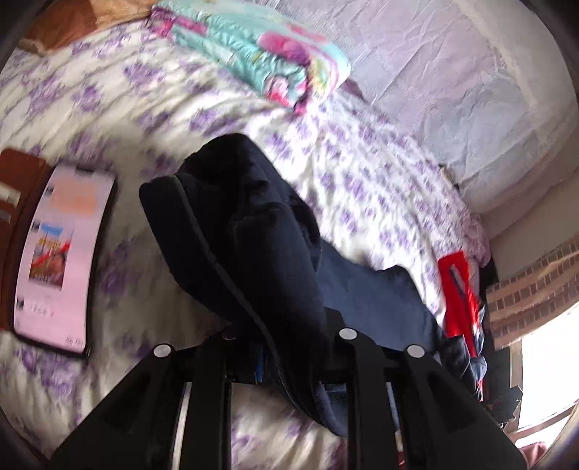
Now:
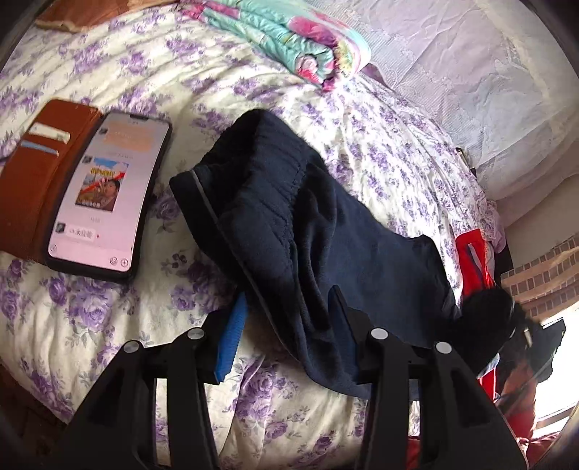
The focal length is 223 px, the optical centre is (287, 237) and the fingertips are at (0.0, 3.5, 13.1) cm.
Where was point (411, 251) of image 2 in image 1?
[384, 284]
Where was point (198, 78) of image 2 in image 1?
[151, 114]
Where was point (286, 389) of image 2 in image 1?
[249, 445]
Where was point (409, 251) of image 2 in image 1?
[382, 285]
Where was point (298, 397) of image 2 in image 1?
[262, 451]
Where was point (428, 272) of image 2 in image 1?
[404, 303]
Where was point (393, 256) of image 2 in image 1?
[367, 292]
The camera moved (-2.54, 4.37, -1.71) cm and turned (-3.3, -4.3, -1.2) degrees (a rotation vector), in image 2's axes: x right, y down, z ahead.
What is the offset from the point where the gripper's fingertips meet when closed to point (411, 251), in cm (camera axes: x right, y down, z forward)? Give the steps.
Match in image 1: (384, 284)
Lens distortion: too large to triangulate
Estimated depth ≈ 28.4 cm
Right of the camera ≈ 17.7 cm
Down from the camera ≈ 1.9 cm
Offset = (right, down, depth) - fingertips = (17.7, 1.9, 28.4) - (0.0, 3.5, 13.1) = (17.7, -1.6, 15.3) cm
Between the fingers? no
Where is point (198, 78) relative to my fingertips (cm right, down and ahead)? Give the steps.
Match in image 1: (151, 114)
Lens distortion: too large to triangulate
Estimated depth ≈ 20.9 cm
Right of the camera ≈ -11.1 cm
Down from the camera ≈ -19.8 cm
Offset = (right, down, depth) - fingertips = (-11.1, -19.8, 20.9) - (0.0, 3.5, 13.1) = (-11.1, -23.3, 7.8) cm
Between the fingers? no
